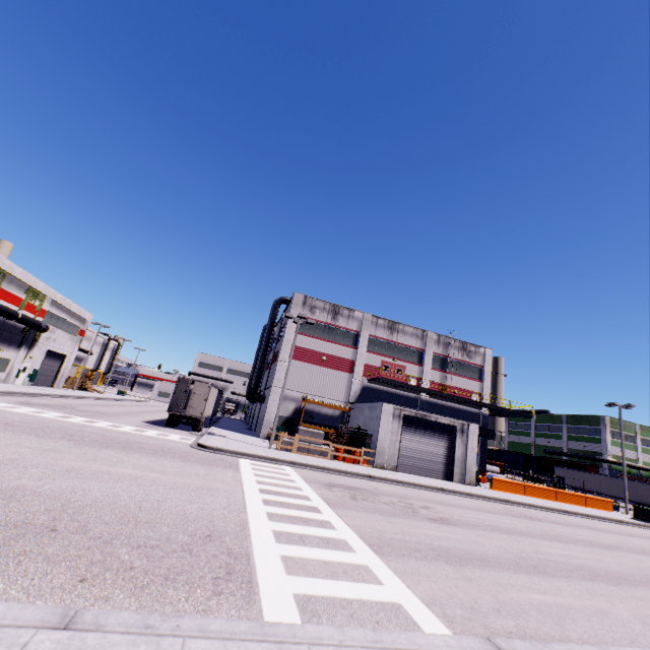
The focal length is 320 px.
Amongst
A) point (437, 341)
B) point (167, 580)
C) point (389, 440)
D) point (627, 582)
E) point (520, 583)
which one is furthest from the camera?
point (437, 341)

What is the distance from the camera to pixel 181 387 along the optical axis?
25.8 m

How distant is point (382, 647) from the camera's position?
3746 millimetres

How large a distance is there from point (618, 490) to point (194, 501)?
201ft

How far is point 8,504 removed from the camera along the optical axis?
6.12 m

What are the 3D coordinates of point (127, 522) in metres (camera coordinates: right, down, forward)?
(-3.89, 3.89, 6.40)

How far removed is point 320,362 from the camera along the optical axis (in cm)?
3359

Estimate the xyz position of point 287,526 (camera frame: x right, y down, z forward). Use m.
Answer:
(-0.93, 5.04, 8.12)

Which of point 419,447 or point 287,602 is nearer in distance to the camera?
point 287,602

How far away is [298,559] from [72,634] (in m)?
4.15

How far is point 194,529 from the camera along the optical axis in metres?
6.73

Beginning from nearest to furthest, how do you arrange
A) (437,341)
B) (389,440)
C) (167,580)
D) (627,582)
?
(167,580)
(627,582)
(389,440)
(437,341)

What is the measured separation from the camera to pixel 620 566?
11.1 meters

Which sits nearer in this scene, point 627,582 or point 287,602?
point 287,602

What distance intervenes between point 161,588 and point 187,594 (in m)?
0.37

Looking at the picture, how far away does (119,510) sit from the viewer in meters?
6.93

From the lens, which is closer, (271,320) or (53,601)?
(53,601)

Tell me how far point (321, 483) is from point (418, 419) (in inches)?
563

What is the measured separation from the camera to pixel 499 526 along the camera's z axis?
535 inches

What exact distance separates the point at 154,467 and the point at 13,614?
9.15 m

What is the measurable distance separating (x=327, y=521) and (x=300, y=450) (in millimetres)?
14737

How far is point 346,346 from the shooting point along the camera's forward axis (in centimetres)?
3478

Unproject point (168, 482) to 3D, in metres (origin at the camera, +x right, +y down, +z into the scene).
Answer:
(-4.74, 4.77, 9.82)
